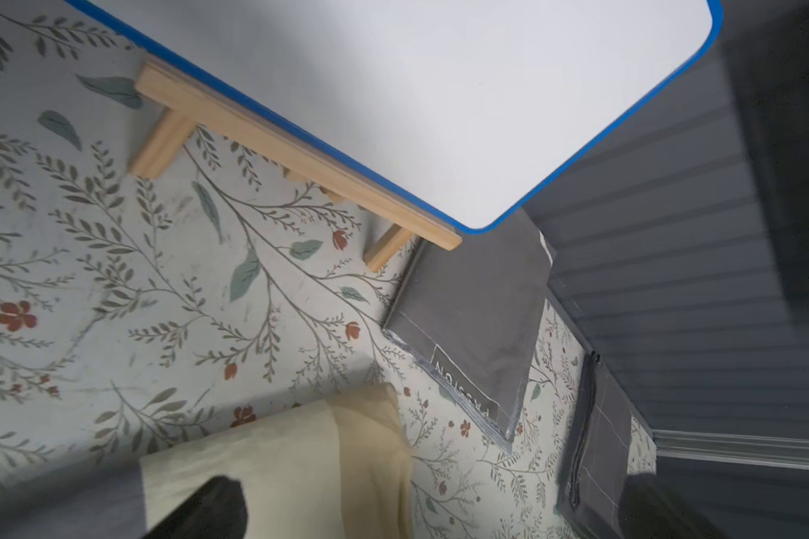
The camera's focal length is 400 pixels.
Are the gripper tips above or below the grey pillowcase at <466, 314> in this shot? below
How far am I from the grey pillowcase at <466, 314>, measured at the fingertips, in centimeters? 32.7
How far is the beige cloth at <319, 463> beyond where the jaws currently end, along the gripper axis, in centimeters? 12.4
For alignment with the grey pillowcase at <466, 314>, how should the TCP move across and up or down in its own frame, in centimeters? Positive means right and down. (4.1, 14.3)
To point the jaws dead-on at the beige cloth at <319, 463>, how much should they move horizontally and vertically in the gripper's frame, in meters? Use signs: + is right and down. (-0.074, 0.147)
